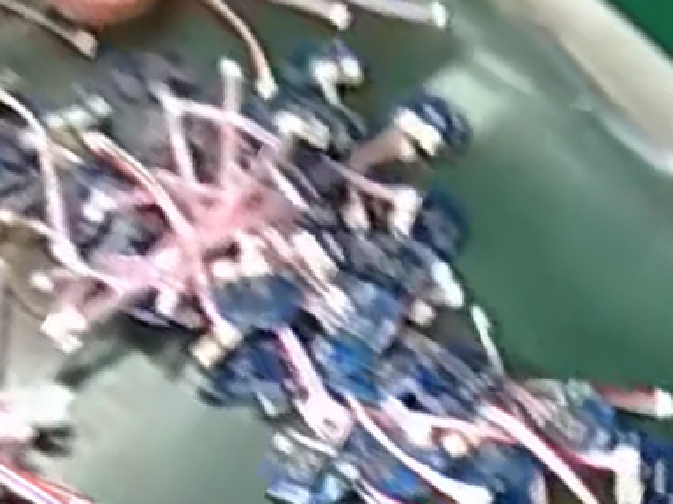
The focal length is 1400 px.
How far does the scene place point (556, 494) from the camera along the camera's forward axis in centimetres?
41.1

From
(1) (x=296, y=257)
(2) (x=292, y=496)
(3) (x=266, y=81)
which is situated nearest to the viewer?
(2) (x=292, y=496)

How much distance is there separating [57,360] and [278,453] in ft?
0.262

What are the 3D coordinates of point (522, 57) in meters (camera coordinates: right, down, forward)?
(0.070, -0.073, 0.526)

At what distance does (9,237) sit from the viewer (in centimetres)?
46.3

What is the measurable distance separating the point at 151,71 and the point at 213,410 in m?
0.148

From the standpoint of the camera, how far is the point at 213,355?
43.2 centimetres

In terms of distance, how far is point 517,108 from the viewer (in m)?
0.511

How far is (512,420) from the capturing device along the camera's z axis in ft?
1.390

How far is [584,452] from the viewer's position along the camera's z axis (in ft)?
1.375

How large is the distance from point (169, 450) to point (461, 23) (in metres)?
0.213

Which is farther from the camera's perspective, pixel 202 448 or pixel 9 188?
pixel 9 188

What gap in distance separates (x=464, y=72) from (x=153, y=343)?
0.161 meters

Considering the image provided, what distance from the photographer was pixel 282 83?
0.532 meters

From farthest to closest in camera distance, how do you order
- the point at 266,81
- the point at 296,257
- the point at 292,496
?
1. the point at 266,81
2. the point at 296,257
3. the point at 292,496

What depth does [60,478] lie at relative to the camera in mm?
417

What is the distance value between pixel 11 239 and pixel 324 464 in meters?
0.132

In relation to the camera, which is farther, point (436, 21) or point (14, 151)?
point (436, 21)

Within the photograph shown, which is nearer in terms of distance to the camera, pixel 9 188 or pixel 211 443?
pixel 211 443

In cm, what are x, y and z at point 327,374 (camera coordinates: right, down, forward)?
(-0.3, 3.8, 43.2)

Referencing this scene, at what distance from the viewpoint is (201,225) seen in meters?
0.452

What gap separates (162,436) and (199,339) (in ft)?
0.103

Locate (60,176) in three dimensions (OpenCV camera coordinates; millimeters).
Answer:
(-94, -26, 475)
